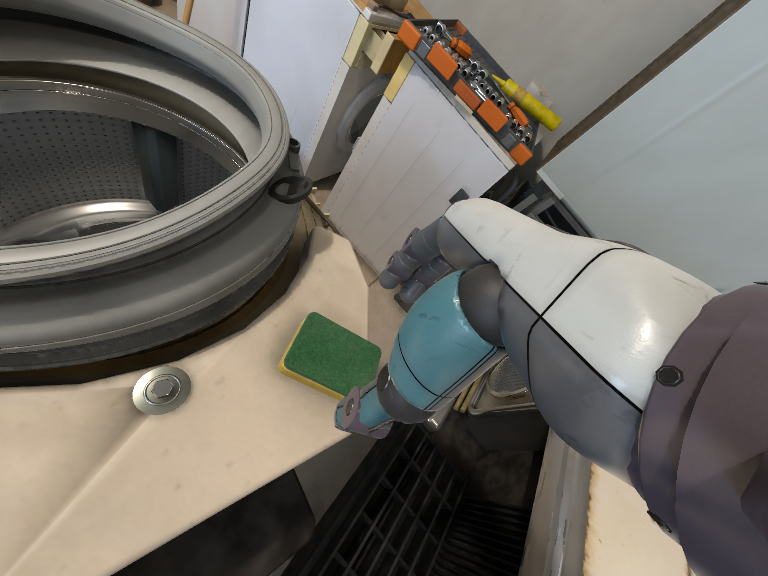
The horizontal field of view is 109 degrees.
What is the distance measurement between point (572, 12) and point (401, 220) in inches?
44.42

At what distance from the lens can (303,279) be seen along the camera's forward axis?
344 mm

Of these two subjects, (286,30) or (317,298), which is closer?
(317,298)

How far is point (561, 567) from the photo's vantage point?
0.37 m

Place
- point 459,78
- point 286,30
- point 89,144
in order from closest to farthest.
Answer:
point 89,144
point 459,78
point 286,30

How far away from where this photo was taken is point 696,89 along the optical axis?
0.64 metres

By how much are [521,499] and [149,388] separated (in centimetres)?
80.4

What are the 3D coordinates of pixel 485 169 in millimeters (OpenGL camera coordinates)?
(347, 405, -948)

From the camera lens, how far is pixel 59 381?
242 millimetres

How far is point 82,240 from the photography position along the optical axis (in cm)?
17.7

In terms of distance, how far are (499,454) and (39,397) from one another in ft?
3.15

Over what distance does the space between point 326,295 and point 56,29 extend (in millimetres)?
438

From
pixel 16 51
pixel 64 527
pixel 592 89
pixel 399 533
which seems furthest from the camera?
pixel 592 89

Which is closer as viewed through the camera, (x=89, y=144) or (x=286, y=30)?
(x=89, y=144)

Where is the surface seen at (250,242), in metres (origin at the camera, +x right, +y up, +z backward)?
(-0.126, 0.043, -0.262)

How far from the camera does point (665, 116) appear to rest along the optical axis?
690 millimetres

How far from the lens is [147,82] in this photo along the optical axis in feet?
1.23

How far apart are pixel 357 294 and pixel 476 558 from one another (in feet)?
2.27

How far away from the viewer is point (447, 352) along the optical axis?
0.10 metres

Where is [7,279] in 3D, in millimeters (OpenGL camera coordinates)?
(-212, 5, -156)

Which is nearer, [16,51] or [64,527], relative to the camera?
[64,527]

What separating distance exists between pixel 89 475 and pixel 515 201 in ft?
5.52

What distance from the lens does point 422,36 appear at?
2.678 feet
